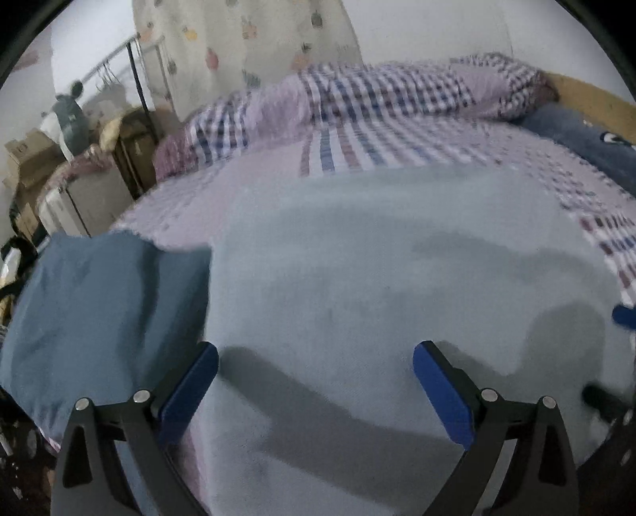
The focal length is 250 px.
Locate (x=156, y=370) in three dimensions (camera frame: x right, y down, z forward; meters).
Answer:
(-0.116, 0.071, 0.142)

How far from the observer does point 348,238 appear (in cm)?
16.7

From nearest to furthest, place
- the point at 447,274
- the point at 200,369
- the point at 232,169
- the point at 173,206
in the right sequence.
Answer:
1. the point at 200,369
2. the point at 447,274
3. the point at 173,206
4. the point at 232,169

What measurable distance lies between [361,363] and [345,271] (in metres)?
0.06

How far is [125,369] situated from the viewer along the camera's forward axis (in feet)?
0.43

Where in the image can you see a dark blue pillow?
(588, 139)

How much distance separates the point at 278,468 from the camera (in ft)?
0.29

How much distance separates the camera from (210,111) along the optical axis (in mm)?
697

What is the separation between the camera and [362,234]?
16.8cm

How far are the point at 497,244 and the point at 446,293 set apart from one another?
69 mm

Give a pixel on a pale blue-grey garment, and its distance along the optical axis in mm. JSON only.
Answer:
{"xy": [378, 270], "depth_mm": 147}

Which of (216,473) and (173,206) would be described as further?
(173,206)

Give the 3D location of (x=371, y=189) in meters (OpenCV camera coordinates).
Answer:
(0.051, -0.075, 0.201)

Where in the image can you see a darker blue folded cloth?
(99,301)

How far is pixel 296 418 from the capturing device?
0.342 ft

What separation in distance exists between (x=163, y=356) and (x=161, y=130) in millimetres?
1534

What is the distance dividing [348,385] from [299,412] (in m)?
0.03

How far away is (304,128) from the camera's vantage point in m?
0.70

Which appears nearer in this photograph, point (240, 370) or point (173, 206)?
point (240, 370)

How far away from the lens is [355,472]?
0.09 meters
